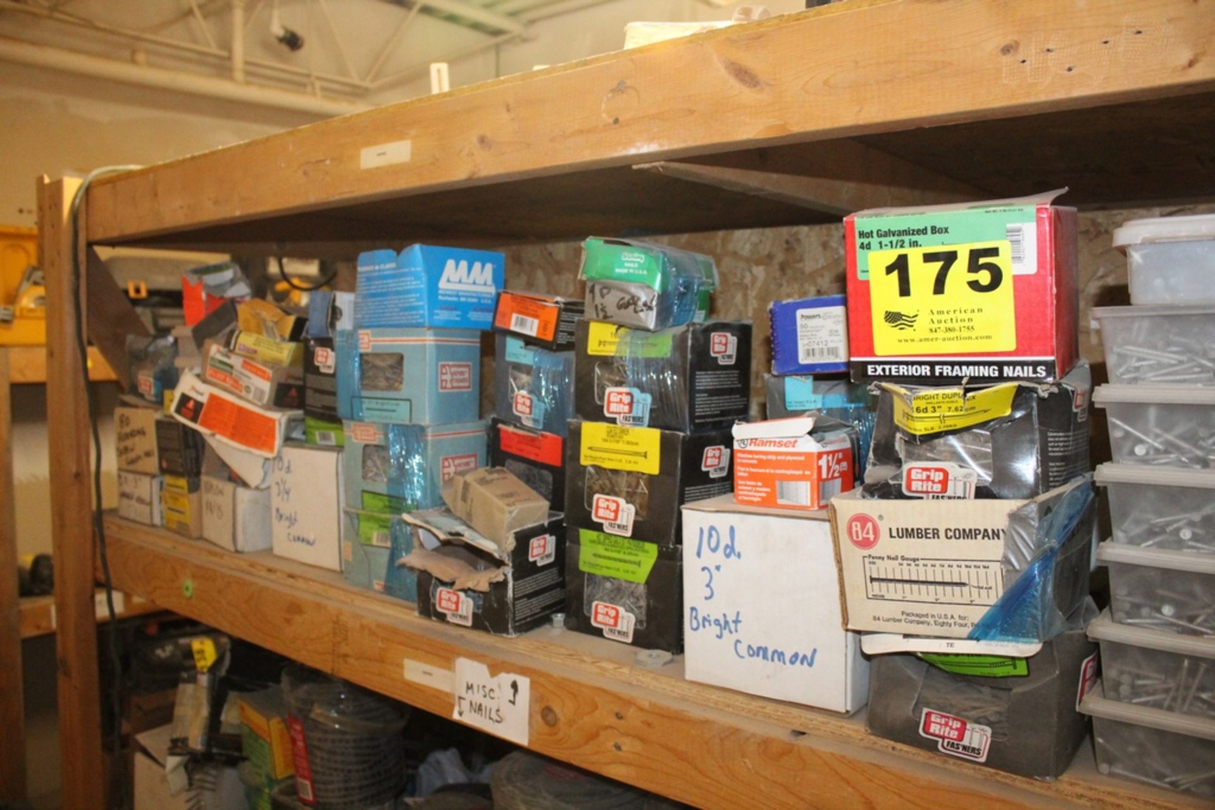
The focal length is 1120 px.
> how big is the blue powers box located at 428,288 lengthwise
Measure in inches.
~6.3 inches
> how big is the cardboard carton located at 954,558 lengthwise
Measure in inches.
~7.1 inches
> How wide does the hand have to open to take the yellow auction tag located at 943,299 (inches)?
~4.0 inches
> Not the length, the width: how wide is the red cardboard box located at 964,291 (inches)?
~6.5 inches
> Looking at the white cardboard box located at 768,605, how wide is it (inches)?
~5.5 inches
> Is the blue powers box located at 428,288 or is the yellow auction tag located at 943,299 the farther one from the camera?
the blue powers box
